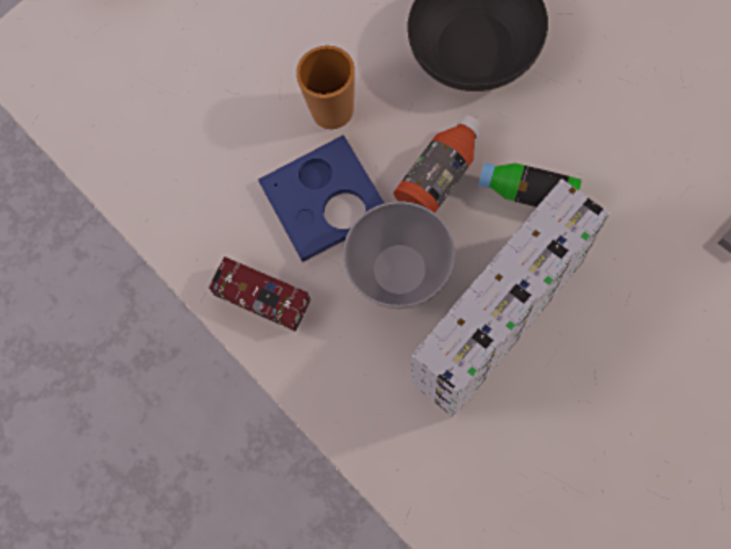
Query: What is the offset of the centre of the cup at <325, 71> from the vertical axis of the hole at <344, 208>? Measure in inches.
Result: 6 inches
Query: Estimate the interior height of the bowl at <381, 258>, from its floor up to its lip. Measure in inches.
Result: 2 inches
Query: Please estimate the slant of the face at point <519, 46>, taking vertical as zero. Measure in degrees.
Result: 60 degrees
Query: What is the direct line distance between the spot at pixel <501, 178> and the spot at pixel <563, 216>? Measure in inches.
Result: 6 inches
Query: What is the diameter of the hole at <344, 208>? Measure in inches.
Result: 2 inches
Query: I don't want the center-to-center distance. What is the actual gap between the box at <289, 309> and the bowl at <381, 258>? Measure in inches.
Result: 2 inches
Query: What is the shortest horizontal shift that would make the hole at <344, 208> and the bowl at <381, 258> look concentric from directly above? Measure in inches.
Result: 4 inches
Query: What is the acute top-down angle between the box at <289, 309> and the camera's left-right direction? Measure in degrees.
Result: 25 degrees
